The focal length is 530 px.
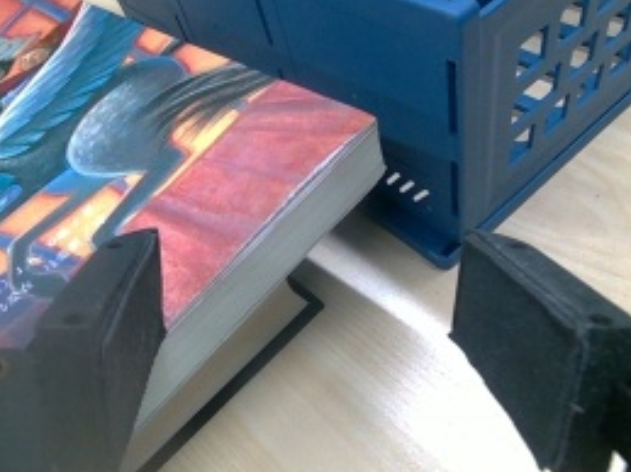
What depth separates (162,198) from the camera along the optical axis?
0.137 m

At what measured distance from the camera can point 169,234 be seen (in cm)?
12.9

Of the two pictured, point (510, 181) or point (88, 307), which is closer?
point (88, 307)

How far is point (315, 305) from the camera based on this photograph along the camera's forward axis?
0.191 metres

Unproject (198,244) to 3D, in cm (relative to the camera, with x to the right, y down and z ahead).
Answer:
(-2.8, 0.2, 12.5)

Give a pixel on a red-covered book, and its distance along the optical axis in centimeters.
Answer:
[49, 161], 16.0 centimeters

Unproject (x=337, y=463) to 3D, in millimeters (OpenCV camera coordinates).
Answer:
(6, 68, 159)

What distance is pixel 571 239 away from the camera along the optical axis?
18.8 centimetres

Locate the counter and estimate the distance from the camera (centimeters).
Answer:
(381, 429), 16.2 centimeters

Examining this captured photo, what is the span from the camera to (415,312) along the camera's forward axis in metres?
0.183

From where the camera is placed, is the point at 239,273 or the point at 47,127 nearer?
the point at 239,273

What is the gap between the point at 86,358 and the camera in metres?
0.062

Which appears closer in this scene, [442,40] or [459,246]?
[442,40]

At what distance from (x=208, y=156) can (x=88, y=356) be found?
8.7 centimetres

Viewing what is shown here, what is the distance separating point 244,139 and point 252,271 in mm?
38

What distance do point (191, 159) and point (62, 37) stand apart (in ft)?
0.350

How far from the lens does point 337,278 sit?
0.197 meters

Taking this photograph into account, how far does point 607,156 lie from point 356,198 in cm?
11.4

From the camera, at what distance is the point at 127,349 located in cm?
7.2
